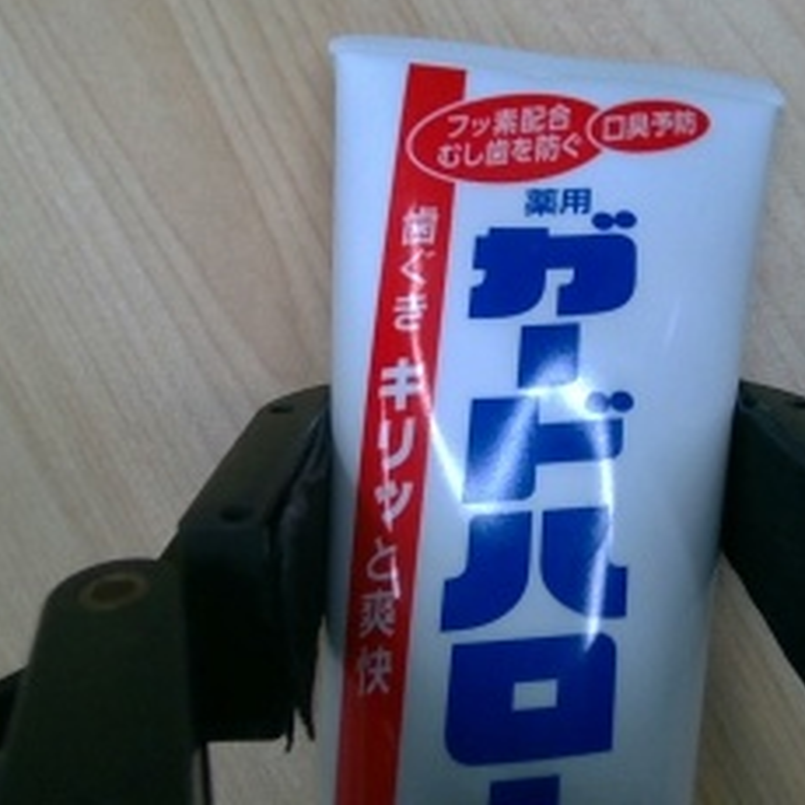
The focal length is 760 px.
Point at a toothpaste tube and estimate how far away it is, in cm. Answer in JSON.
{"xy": [551, 180], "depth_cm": 7.6}
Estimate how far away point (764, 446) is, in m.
0.079
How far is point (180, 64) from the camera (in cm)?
11.1
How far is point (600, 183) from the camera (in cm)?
7.7
